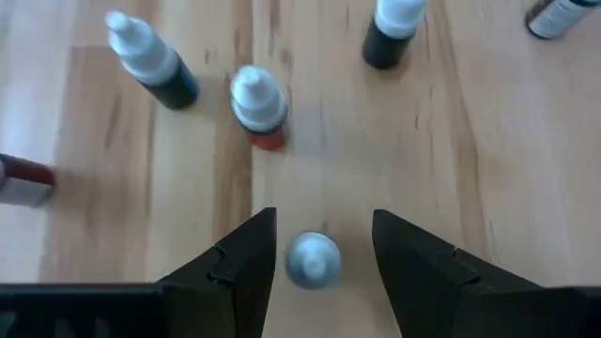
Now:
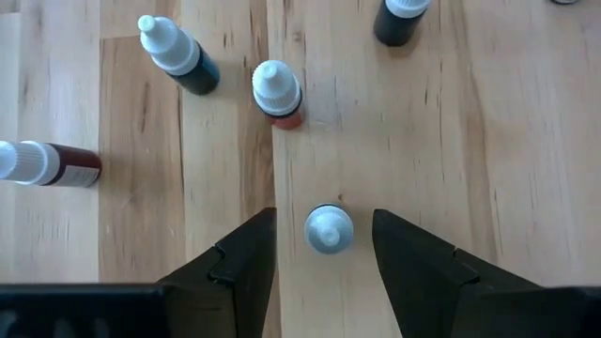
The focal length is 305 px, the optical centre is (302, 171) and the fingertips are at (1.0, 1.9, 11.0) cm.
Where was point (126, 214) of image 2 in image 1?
[78, 237]
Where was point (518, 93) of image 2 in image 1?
[509, 122]
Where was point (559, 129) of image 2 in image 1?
[551, 159]
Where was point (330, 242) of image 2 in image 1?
[313, 274]
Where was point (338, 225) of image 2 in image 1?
[323, 253]
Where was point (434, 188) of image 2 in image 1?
[426, 216]
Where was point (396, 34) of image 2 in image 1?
[386, 54]
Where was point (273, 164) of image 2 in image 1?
[252, 188]
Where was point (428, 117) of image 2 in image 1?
[418, 143]
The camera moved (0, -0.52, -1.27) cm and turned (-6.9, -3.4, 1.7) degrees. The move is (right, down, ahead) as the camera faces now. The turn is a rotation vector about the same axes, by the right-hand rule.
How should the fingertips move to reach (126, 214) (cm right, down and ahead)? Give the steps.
In image 1: (78, 237)
Lens distortion: small
With the camera's turn undone = (78, 237) rotated by (6.9, 3.4, -1.7) degrees = (110, 203)
Parallax in x = 110 - 126 = -16 px
Pixels from centre = 110 - 302 = -192 px
Depth = (focal length · move right - pixels from centre · move ahead) / parallax = (305 · 0 - (-192) · (-1.27)) / (-16) = (0 - 243.84) / (-16) = -243.84 / (-16) = 15.2 cm
Right of the camera = (x - centre x) · depth / focal length = (126 - 302) · 15.2 / 305 = -8.8 cm
Down from the camera = (y - centre y) · depth / focal length = (214 - 171) · 15.2 / 305 = 2.1 cm
From the fingertips = (right, down, depth) - fingertips = (-8.8, 2.1, 15.2) - (1.0, 1.9, 11.0) = (-9.8, 0.2, 4.2) cm
Between the fingers? no
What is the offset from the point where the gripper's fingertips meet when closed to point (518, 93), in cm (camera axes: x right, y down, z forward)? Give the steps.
In image 1: (509, 122)
Lens distortion: small
With the camera's turn undone = (509, 122) rotated by (6.9, 3.4, -1.7) degrees = (541, 73)
Parallax in x = 541 - 518 = 23 px
Pixels from centre = 541 - 302 = 239 px
Depth = (focal length · move right - pixels from centre · move ahead) / parallax = (305 · 0 - 239 · (-1.27)) / 23 = (0 - (-303.53)) / 23 = 303.53 / 23 = 13.2 cm
Right of the camera ≈ 9.5 cm
Down from the camera ≈ -3.4 cm
From the fingertips = (right, down, depth) - fingertips = (9.5, -3.4, 13.2) - (1.0, 1.9, 11.0) = (8.5, -5.3, 2.2) cm
Between the fingers? no
